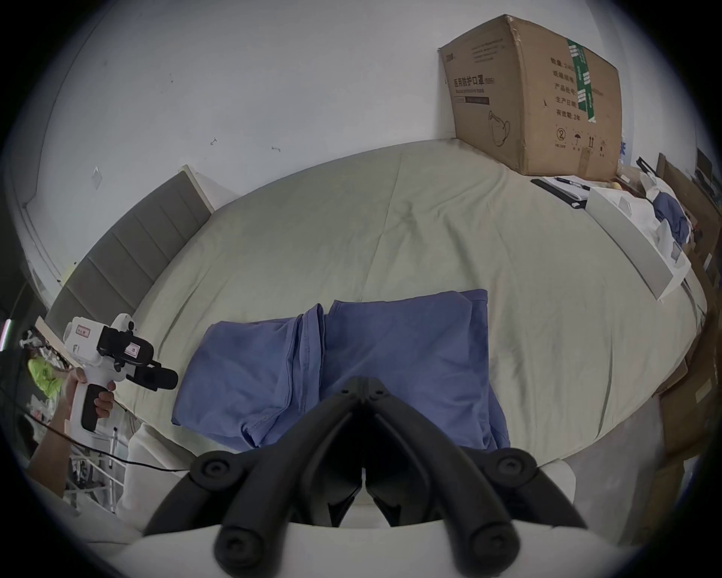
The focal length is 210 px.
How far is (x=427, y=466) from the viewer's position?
0.044 meters

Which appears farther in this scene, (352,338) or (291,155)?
(291,155)

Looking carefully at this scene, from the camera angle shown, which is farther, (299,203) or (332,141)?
(332,141)

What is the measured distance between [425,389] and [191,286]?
2.087 feet

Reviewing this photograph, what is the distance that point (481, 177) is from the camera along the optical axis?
46.4 cm

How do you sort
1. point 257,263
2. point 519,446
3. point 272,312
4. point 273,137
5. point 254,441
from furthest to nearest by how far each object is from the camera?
point 273,137 > point 257,263 > point 272,312 > point 254,441 > point 519,446

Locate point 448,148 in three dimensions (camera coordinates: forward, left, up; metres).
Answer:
(0.714, -0.361, 0.585)

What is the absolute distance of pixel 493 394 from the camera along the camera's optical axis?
0.529 feet

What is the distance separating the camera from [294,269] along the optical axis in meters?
0.385

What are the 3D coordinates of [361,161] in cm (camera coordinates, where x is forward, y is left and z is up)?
(78.6, -0.5, 52.7)

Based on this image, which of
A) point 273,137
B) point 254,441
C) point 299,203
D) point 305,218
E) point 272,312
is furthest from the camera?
point 273,137

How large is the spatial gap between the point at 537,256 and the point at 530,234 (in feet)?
0.190

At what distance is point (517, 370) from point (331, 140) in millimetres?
1158

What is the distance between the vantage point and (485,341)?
0.634 feet

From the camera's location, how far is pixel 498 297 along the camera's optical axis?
23.6 centimetres

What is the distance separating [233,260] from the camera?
1.612ft

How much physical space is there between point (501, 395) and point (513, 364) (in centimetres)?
3.7

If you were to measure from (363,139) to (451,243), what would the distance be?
2.974ft

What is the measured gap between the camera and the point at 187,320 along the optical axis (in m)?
0.385

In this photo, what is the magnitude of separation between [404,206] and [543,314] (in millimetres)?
340

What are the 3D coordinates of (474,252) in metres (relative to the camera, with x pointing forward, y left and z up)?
(0.295, -0.174, 0.057)

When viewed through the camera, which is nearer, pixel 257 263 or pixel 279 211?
pixel 257 263

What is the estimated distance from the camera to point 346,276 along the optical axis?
1.090 ft
